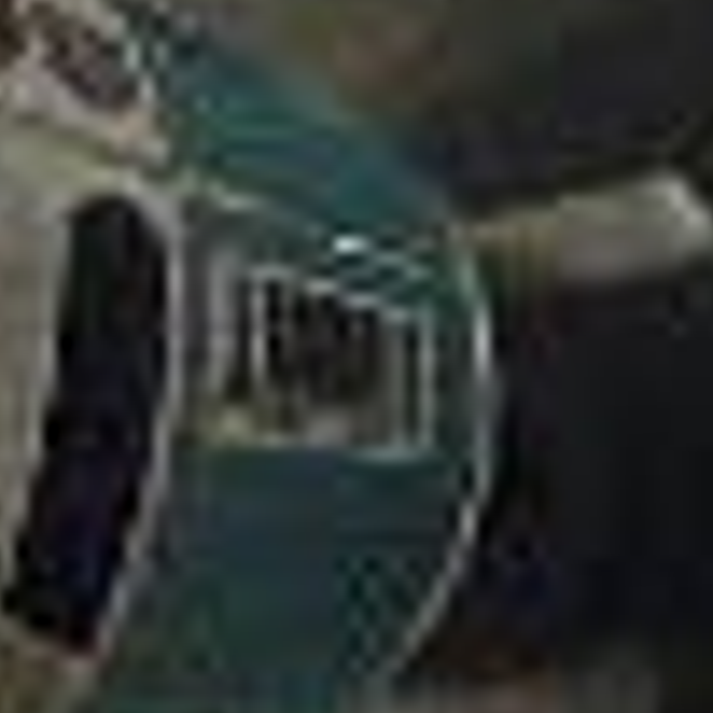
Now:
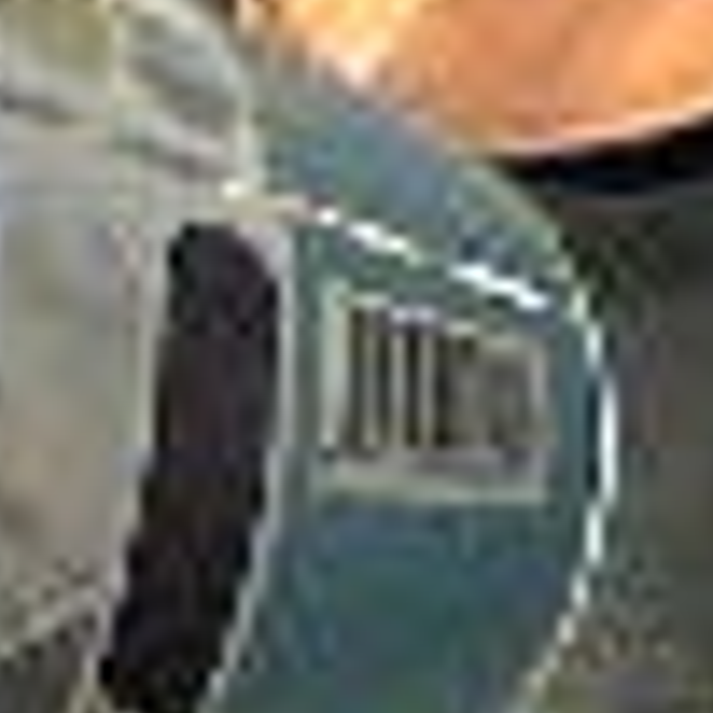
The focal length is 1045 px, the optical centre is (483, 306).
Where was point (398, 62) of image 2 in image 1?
out of view
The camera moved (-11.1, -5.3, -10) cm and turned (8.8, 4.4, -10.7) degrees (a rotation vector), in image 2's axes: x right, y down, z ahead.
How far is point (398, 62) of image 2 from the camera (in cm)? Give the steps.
In image 1: out of view, so can't triangulate
Depth ~ 31.4 cm
